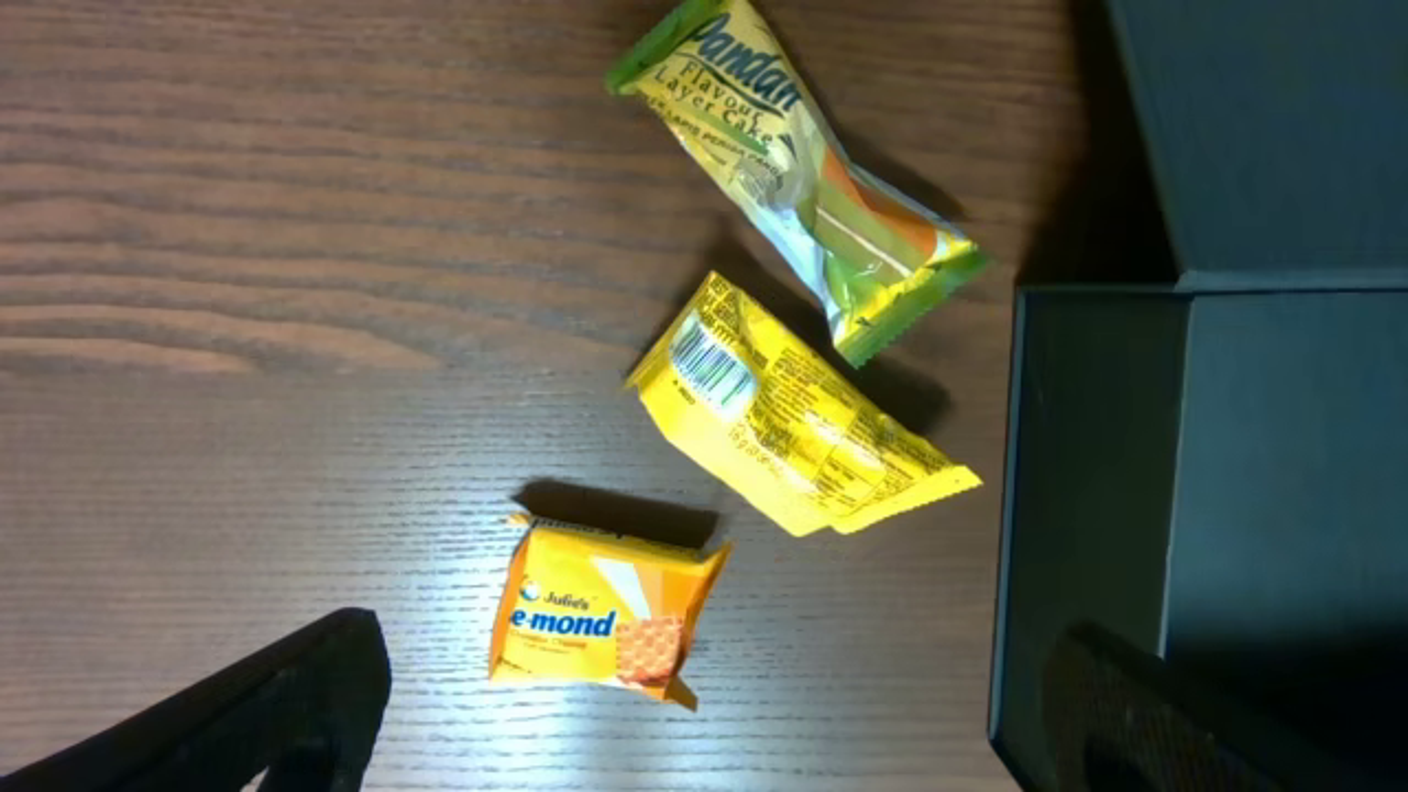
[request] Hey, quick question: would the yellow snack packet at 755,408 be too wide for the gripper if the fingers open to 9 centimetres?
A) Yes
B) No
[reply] B) No
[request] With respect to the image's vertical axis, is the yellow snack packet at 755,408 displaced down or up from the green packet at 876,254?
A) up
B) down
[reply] B) down
